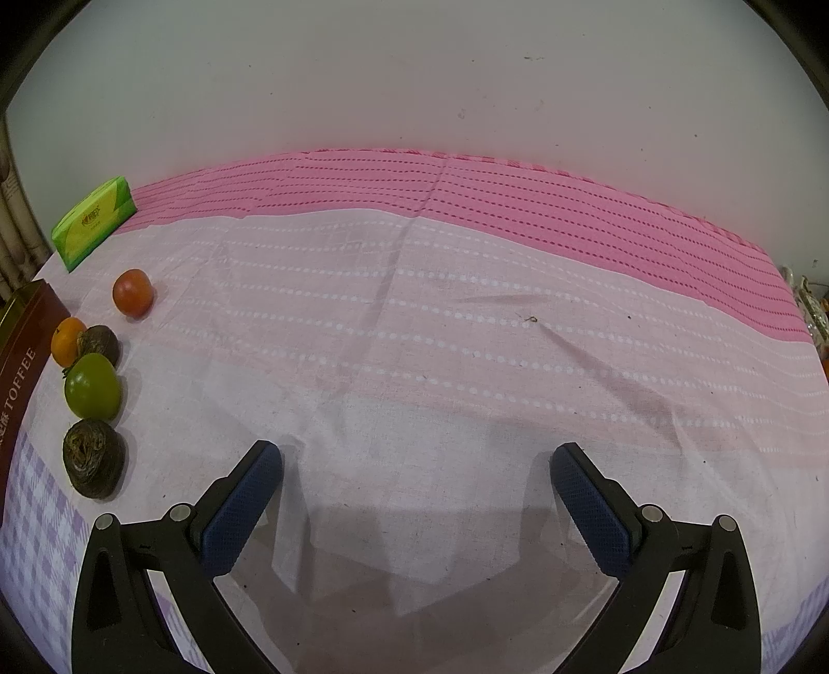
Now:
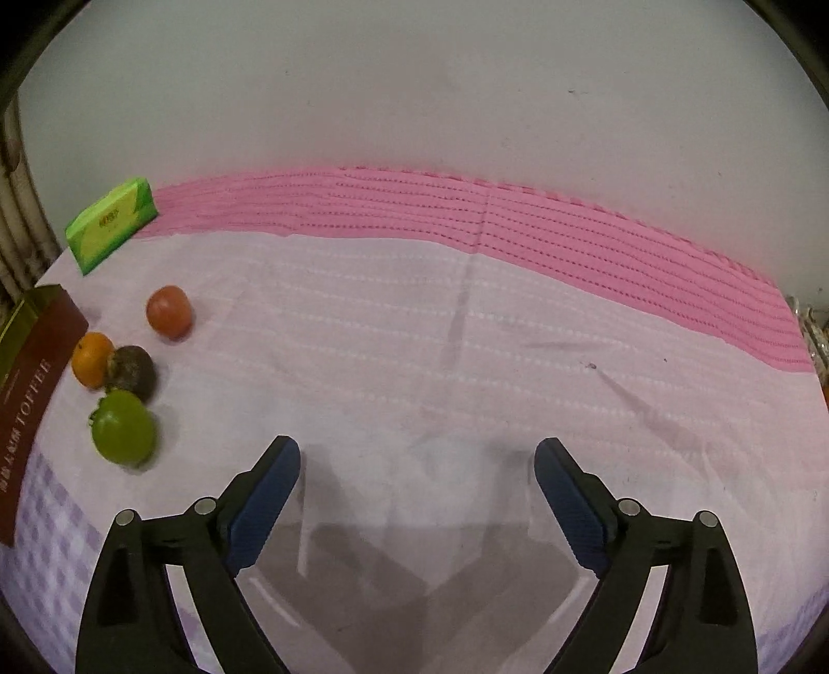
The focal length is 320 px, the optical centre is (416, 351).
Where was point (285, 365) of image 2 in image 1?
[223, 331]
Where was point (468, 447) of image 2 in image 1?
[380, 403]
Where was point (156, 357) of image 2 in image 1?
[120, 335]
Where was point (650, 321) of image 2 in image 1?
[612, 279]
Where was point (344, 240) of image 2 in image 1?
[293, 217]
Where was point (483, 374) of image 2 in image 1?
[405, 330]
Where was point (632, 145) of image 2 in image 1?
[595, 108]
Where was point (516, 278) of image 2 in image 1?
[457, 238]
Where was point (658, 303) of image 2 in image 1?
[625, 262]
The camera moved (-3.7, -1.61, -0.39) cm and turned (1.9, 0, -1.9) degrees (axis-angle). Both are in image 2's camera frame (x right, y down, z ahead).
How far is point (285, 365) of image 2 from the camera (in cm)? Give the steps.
In image 1: (223, 331)
Lens distortion: too large to triangulate
Depth by eye ~ 15.4 cm
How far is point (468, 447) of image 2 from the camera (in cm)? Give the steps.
In image 1: (380, 403)
Lens distortion: small
With the camera's turn undone = (380, 403) rotated by (-1.9, 0, 1.9) degrees = (378, 413)
Parallax in x = 378 - 468 = -90 px
Pixels from centre = 378 - 416 = -38 px
Depth = (focal length * move right - pixels from centre * move ahead) / parallax = (320 * (-3.7) - (-38) * (-0.39)) / (-90) = (-1184 - 14.82) / (-90) = -1198.82 / (-90) = 13.3 cm
